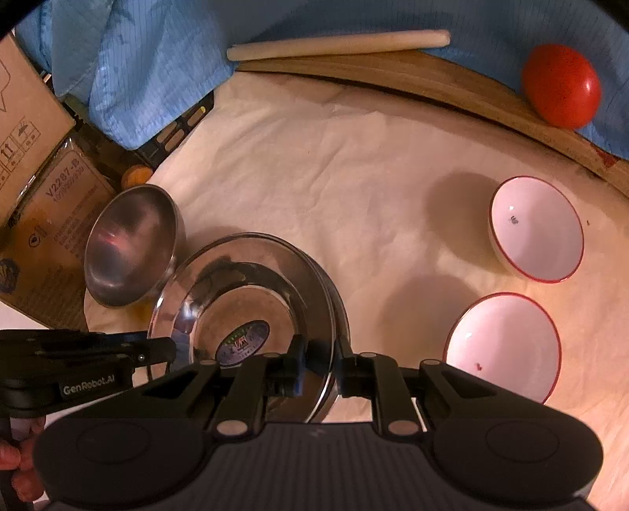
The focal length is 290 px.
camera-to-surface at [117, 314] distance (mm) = 264
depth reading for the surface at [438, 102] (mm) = 248
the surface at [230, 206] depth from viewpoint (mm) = 284
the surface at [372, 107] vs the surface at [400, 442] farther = surface at [372, 107]
